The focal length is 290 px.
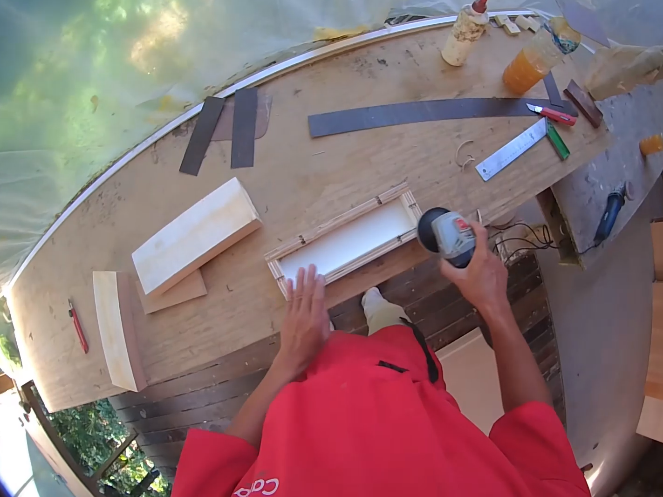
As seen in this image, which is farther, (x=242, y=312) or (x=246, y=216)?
(x=242, y=312)

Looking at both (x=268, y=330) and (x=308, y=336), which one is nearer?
(x=308, y=336)

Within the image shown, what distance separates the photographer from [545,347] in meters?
1.363

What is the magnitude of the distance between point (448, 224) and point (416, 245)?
0.424 feet

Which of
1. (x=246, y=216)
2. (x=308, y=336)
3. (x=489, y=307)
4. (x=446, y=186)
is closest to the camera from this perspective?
(x=489, y=307)

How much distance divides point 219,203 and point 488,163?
0.579m

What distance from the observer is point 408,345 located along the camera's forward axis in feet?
1.732

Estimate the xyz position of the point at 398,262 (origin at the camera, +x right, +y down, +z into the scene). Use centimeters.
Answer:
(13.5, 2.9, 56.8)

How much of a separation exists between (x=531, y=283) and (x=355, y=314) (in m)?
1.041

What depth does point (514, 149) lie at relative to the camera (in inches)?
21.59

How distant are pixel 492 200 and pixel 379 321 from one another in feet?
1.638

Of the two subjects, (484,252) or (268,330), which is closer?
(484,252)

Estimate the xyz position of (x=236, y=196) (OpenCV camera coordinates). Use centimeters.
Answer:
(-18.2, -9.6, 51.6)

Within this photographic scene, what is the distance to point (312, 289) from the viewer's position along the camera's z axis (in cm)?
46.2

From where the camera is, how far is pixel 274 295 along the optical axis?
1.865 ft

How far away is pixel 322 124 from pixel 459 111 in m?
0.321

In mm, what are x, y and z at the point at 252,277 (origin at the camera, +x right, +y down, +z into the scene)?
(-163, 60, 575)

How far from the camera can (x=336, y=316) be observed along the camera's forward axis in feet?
4.435

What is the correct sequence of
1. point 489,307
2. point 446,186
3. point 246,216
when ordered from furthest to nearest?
point 446,186 → point 246,216 → point 489,307

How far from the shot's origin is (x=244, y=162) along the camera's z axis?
0.576 metres

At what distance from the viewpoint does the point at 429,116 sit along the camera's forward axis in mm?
565

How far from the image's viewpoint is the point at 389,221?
55.2cm

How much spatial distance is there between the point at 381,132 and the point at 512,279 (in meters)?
1.259
